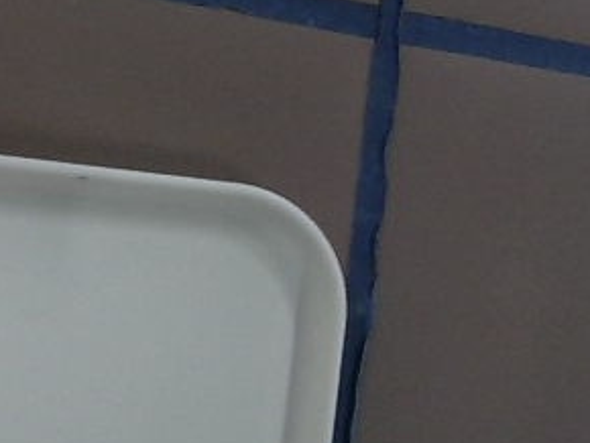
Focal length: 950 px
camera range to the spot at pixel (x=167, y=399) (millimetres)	258
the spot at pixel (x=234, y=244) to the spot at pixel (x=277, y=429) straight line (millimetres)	54
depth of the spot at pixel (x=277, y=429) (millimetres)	266
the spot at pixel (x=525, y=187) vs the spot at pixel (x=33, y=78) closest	spot at pixel (x=33, y=78)
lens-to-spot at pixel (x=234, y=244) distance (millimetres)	262
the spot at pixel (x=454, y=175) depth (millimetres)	284
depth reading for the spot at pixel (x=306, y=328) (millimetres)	266
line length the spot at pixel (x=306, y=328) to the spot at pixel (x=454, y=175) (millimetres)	65
